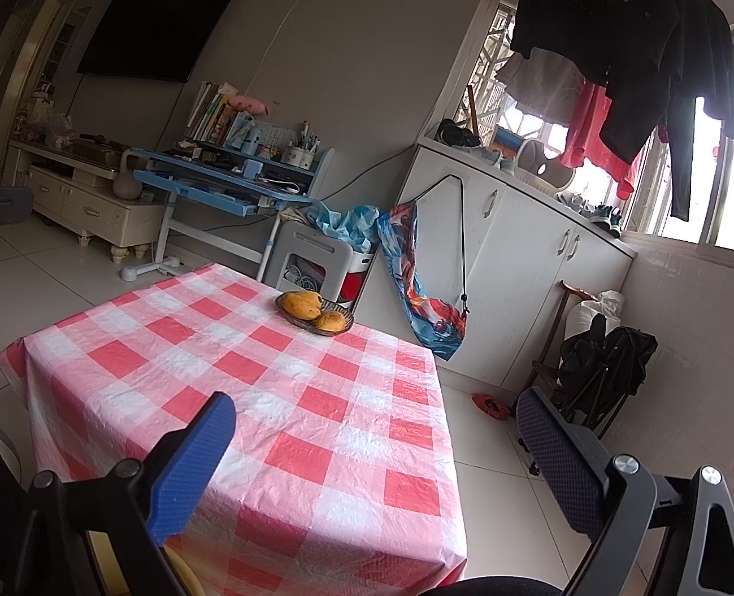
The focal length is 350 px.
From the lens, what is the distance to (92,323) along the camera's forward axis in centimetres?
33.0

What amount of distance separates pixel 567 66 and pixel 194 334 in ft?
5.91

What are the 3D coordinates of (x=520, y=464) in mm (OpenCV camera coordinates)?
(612, 670, 1189)

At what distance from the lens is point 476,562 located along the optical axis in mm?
699

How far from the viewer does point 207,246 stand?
169.4cm

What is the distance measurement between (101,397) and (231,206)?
100.5cm

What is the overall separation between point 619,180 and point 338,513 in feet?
5.70

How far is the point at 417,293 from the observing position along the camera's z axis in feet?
4.65

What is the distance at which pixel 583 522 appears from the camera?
59mm

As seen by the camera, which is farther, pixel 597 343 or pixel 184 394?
pixel 597 343

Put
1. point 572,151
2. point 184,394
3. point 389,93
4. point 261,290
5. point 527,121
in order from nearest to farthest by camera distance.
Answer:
point 184,394 → point 261,290 → point 572,151 → point 389,93 → point 527,121

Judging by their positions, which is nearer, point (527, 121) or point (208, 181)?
point (208, 181)

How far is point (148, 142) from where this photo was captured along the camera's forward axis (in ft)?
5.24

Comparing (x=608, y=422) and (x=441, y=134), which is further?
(x=441, y=134)

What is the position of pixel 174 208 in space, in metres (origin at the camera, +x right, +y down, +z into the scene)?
(-1.022, -0.470, 1.598)

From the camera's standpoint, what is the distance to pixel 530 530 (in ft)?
2.78

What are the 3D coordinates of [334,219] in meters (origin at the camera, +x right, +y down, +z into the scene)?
(-0.133, -0.322, 1.403)

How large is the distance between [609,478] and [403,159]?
5.457 feet

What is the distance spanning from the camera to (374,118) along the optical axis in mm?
1523

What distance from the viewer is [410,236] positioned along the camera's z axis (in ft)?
4.56

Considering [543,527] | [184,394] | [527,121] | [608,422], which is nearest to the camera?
[184,394]

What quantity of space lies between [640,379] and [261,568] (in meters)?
1.21

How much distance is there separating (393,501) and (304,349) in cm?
29.0
